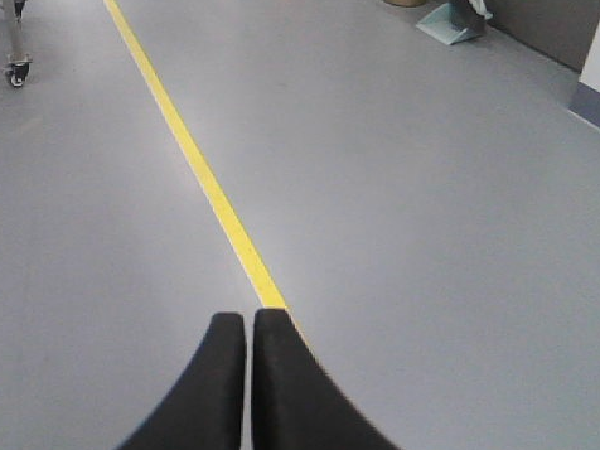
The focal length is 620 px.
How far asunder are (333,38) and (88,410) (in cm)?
210.0

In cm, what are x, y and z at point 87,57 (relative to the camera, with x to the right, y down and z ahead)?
(-88.1, -69.7, 250.1)

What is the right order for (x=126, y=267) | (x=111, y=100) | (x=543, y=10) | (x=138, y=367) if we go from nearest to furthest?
1. (x=138, y=367)
2. (x=126, y=267)
3. (x=111, y=100)
4. (x=543, y=10)

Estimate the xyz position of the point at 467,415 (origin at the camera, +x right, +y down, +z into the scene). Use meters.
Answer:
(0.327, 0.375, 1.285)

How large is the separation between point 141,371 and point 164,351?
67mm

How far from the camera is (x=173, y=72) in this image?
8.007ft

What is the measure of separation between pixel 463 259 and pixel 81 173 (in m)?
1.125

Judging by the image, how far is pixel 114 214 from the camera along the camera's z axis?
66.69 inches

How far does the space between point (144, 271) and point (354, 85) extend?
4.222ft

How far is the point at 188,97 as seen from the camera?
7.475 feet

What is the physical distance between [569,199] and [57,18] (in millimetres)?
2310

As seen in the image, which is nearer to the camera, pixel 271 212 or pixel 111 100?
pixel 271 212

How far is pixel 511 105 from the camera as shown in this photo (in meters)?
2.396

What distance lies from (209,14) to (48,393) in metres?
2.218

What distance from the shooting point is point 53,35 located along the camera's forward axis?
265.0 centimetres

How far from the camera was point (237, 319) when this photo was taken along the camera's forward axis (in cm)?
11.1

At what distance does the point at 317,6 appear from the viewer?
314.6 cm

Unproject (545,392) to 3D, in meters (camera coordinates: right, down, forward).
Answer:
(0.500, 0.343, 1.350)

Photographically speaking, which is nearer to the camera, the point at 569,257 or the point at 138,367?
the point at 138,367

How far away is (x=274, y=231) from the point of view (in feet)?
5.552

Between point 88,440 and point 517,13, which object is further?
point 517,13

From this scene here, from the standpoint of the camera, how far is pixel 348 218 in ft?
5.791

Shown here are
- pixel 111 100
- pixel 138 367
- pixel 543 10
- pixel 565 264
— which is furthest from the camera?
pixel 543 10
